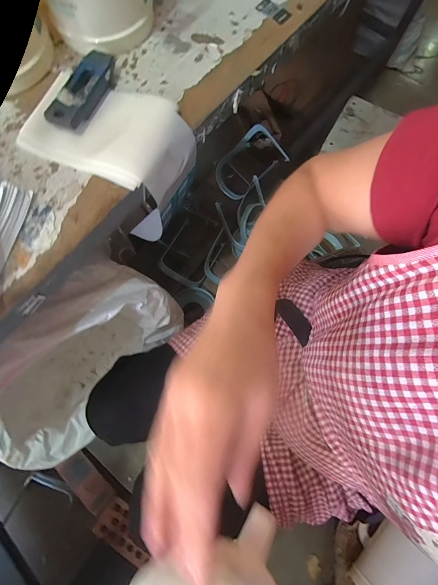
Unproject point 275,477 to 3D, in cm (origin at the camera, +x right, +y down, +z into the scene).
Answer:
(8.3, 27.3, 40.8)

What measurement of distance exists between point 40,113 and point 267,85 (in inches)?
40.74

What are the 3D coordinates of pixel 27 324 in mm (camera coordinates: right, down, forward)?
(-305, 51, 439)

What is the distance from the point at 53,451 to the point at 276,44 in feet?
2.700

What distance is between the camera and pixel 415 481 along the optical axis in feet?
0.618

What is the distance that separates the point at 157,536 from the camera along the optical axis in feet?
0.568

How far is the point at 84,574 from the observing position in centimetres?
67.8

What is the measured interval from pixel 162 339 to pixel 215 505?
494mm

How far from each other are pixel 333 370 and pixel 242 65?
1.553 feet

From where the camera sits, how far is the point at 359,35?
1.229m

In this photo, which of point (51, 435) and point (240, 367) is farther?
point (51, 435)

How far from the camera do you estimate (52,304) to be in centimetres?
46.7

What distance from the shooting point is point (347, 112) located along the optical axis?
1.093 meters

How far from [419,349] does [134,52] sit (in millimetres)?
550

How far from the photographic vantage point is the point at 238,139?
114.9cm

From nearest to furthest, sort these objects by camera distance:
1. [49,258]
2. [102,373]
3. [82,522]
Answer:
[49,258], [102,373], [82,522]

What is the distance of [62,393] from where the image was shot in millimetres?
694

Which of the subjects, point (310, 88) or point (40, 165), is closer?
point (40, 165)

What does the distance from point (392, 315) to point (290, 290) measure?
265mm

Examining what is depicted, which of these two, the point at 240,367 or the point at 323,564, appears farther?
the point at 323,564

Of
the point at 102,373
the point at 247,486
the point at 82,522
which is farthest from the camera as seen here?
the point at 82,522

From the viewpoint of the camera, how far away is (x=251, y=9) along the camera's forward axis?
18.00 inches

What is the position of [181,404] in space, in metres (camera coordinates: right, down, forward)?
(-0.024, 0.072, 0.178)
